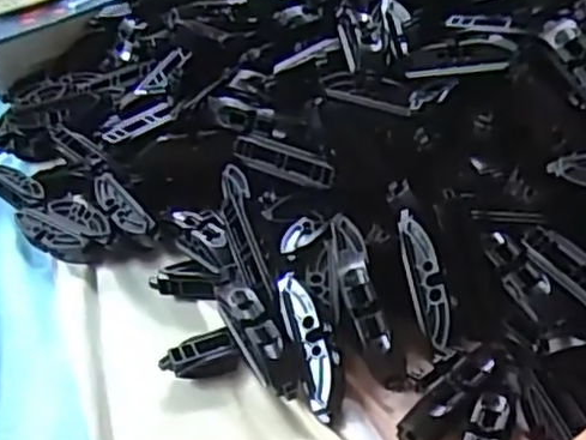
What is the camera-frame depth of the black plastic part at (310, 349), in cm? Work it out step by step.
Opposite edges: (290, 273), (335, 424)
True size across the line of sight: about 8.1 cm
Size in the image = sqrt((335 - 290)^2 + (424 - 273)^2) = 158 px
Focal length: about 780 px
Depth = focal length * true size / size in the image = 780 * 8.1 / 158 = 40.0 cm
